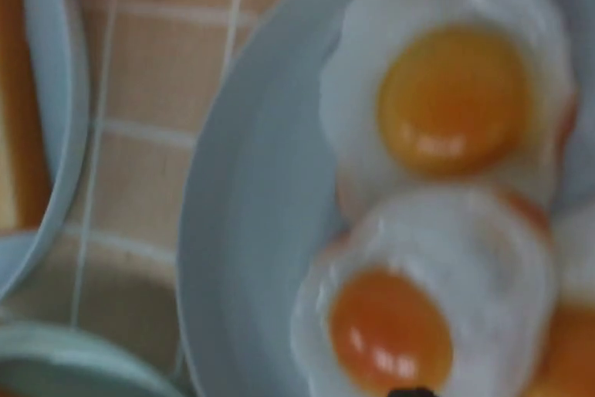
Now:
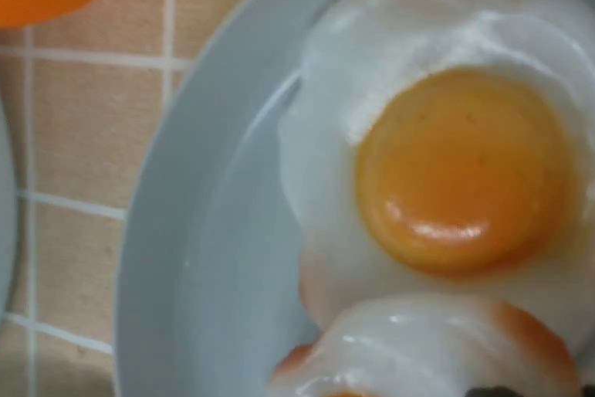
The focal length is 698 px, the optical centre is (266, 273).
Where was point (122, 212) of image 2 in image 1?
[186, 135]
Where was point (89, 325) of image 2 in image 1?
[139, 232]
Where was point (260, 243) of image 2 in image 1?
[301, 157]
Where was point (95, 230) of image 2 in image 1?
[155, 152]
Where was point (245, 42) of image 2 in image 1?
out of view
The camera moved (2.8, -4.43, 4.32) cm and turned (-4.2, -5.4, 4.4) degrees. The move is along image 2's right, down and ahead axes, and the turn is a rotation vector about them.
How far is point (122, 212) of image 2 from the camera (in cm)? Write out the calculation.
In image 1: (186, 135)
Lens distortion: small
Without the rotation = (186, 135) rotated by (4.2, 5.4, -4.4) degrees = (239, 86)
Parallax in y = 86 - 212 = -126 px
Pixels from centre = 86 - 273 = -187 px
Depth = (focal length · move down - pixels from centre · move ahead) / parallax = (698 · (-4.43) - (-187) · 4.32) / (-126) = (-3092.14 - (-807.84)) / (-126) = -2284.3 / (-126) = 18.1 cm
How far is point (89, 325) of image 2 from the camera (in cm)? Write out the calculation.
In image 1: (139, 232)
Lens distortion: small
Without the rotation = (139, 232) rotated by (4.2, 5.4, -4.4) degrees = (201, 189)
Parallax in y = 189 - 325 = -136 px
Pixels from centre = 189 - 273 = -84 px
Depth = (focal length · move down - pixels from centre · move ahead) / parallax = (698 · (-4.43) - (-84) · 4.32) / (-136) = (-3092.14 - (-362.88)) / (-136) = -2729.26 / (-136) = 20.1 cm
